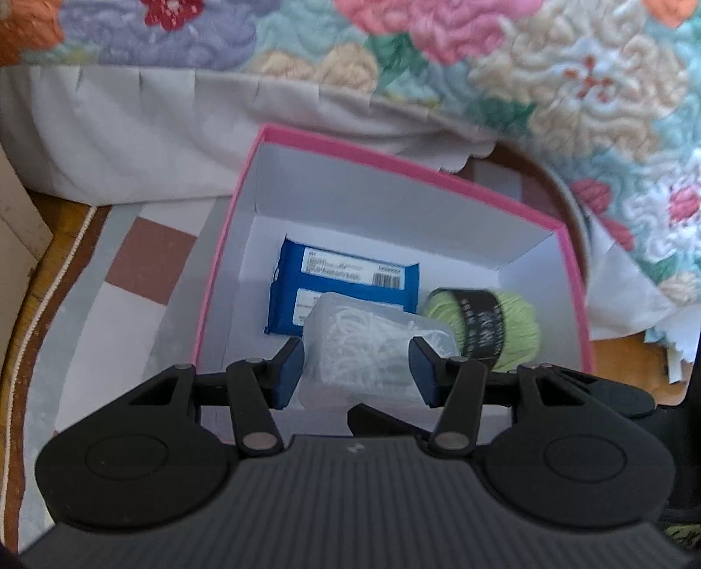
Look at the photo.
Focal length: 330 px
Input: How far apart, point to point, are the surface at x=318, y=107 and the surface at x=182, y=245?
a) 8.4 centimeters
b) 16.2 centimeters
Output: b
Input: how far the surface at x=459, y=47 from the surface at x=145, y=485
a) 59.9 centimeters
b) 27.3 centimeters
c) 12.4 centimeters
Output: b
Input: Determine the additional camera distance of the surface at x=459, y=47 over the surface at x=341, y=402.
a) 2.9 centimeters
b) 4.2 centimeters
c) 2.0 centimeters
Output: b
Input: What's the distance to the surface at x=145, y=485 from the camera position?
a) 4.1 centimeters
b) 2.3 centimeters
Output: a
Input: Find the depth of the surface at x=182, y=245.
a) 16.0 centimeters
b) 25.1 centimeters
Output: b
Input: Say how much deeper the surface at x=318, y=107 sits than the surface at x=261, y=60.
a) 4.3 centimeters
b) 2.1 centimeters
Output: a
Input: Distance between the surface at x=178, y=375 and the surface at x=261, y=60 please
a) 35.1 centimeters
b) 22.4 centimeters
c) 55.1 centimeters
Output: b
